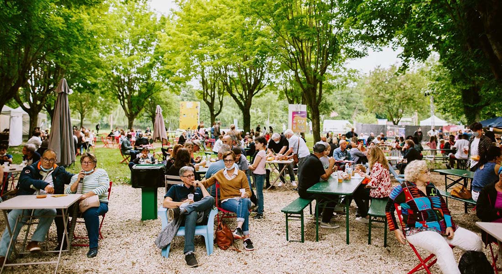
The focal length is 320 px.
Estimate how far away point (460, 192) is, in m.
5.562
